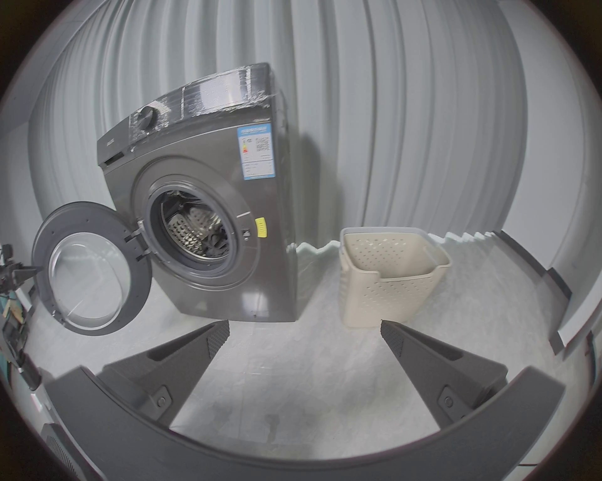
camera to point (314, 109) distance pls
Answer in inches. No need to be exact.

~26 inches

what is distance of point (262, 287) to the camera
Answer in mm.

~525 millimeters

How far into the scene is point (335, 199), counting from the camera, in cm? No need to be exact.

~96 centimeters

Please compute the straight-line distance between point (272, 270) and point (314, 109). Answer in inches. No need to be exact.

~30 inches

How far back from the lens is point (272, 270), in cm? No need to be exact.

~48 centimeters

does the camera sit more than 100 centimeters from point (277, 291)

No

